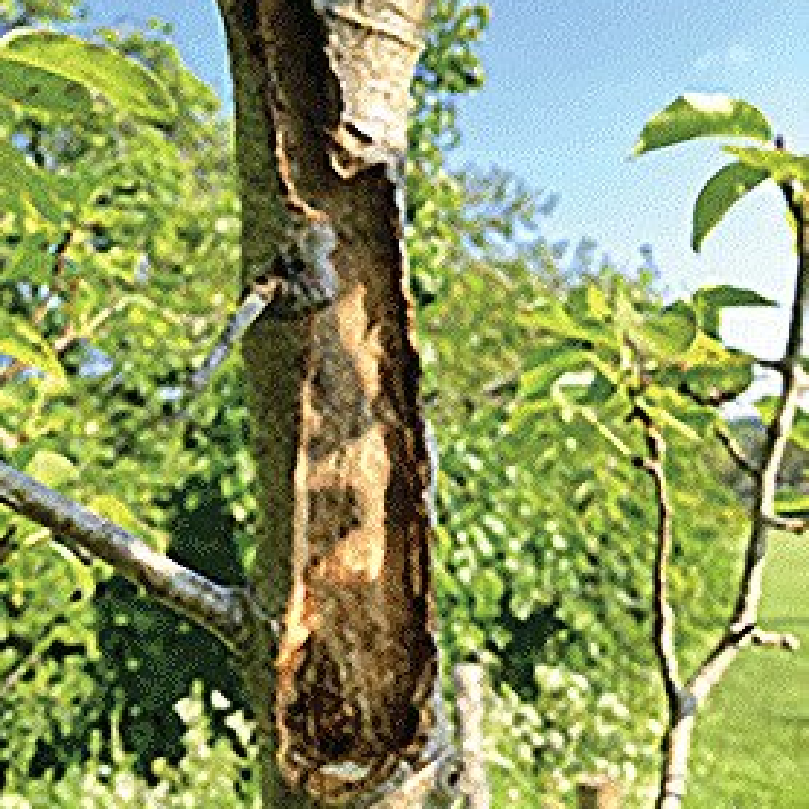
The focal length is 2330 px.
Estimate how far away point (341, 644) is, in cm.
82.9
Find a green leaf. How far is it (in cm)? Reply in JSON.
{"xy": [88, 71], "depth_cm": 92.2}
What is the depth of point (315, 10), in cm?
84.9
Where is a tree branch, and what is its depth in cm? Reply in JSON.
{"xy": [662, 557], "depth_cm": 114.9}
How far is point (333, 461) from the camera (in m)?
0.835
